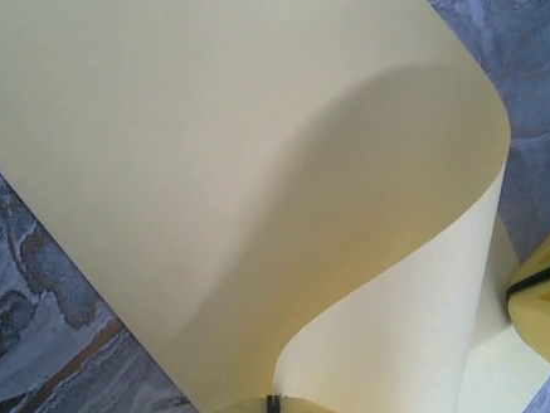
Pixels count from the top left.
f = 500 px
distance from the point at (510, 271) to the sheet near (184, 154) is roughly 10.3 centimeters
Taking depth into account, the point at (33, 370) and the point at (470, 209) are 10.8 centimeters apart.
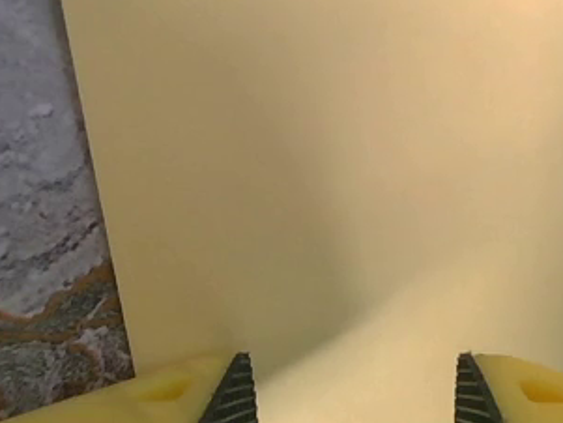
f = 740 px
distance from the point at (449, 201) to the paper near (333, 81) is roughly 3.0 centimeters
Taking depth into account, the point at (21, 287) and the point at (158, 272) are 1.5 centimeters apart.
